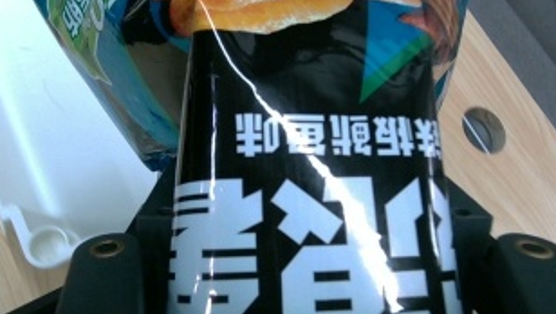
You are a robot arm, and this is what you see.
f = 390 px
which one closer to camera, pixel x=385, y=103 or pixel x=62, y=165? pixel x=385, y=103
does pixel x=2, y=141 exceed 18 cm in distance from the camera yes
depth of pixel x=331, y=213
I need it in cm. 6.6 cm
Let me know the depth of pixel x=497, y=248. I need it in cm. 7.3 cm
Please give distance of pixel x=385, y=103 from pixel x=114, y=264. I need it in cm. 5.5 cm
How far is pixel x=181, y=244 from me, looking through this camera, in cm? 6.5 cm
